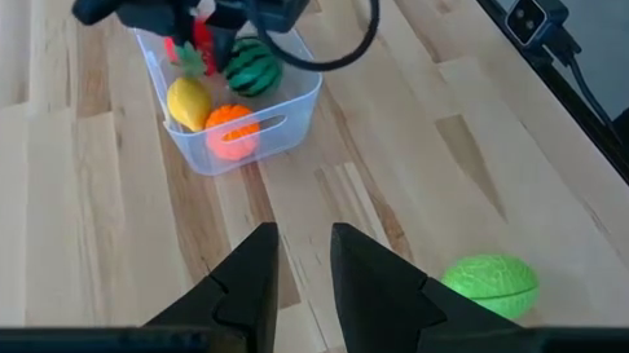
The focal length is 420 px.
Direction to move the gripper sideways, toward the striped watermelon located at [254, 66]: left.
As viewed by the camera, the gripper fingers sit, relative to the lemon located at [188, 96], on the right.
